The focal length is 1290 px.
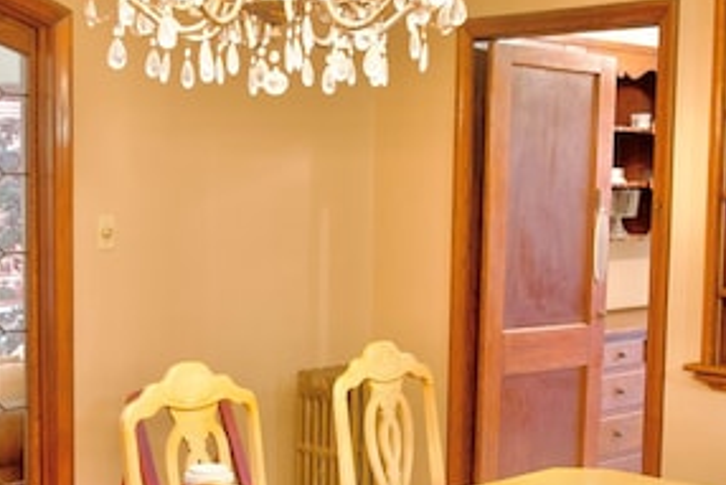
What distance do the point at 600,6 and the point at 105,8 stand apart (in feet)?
5.38

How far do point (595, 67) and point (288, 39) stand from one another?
2782mm

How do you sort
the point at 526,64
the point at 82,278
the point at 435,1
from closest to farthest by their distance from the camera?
the point at 435,1 → the point at 82,278 → the point at 526,64

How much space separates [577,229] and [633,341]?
131 centimetres

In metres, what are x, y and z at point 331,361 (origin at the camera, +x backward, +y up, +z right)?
(-5.05, -0.47, -0.13)

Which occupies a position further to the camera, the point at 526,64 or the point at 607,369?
the point at 607,369

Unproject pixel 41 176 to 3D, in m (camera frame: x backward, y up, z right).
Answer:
(-4.11, 0.21, -1.03)

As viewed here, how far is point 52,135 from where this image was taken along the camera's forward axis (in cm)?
409

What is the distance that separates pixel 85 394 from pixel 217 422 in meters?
1.36

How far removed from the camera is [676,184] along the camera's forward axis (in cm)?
425

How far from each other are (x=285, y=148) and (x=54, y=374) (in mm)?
1289

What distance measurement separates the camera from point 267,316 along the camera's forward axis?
4.82 meters

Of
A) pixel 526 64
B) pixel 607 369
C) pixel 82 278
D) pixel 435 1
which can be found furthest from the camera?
pixel 607 369

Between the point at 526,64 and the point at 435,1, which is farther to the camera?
the point at 526,64

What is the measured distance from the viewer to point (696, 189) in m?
4.21

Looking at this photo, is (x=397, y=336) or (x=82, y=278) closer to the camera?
(x=82, y=278)

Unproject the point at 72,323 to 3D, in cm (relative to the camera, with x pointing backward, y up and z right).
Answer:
(-415, -26, -95)

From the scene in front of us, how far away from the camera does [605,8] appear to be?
14.5 ft

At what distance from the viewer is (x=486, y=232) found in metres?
4.86

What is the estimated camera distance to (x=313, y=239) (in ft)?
16.3

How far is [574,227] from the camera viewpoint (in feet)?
17.4

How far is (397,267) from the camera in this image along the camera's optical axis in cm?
506

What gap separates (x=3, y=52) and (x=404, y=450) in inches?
70.1
